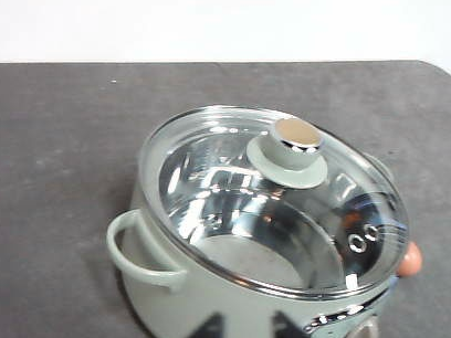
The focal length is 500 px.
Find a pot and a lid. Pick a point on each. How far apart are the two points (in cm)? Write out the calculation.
Pot: at (258, 218), depth ≈ 55.5 cm
Lid: at (278, 207), depth ≈ 54.5 cm
Gap across the image ≈ 2.5 cm
Depth gap = 55.5 - 54.5 = 1.0 cm
Straight-line distance = √(gap across the image² + depth gap²) = √(2.5² + 1.0²) = 2.7 cm
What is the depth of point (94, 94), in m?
0.705
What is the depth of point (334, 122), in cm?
83.3
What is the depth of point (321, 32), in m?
0.976
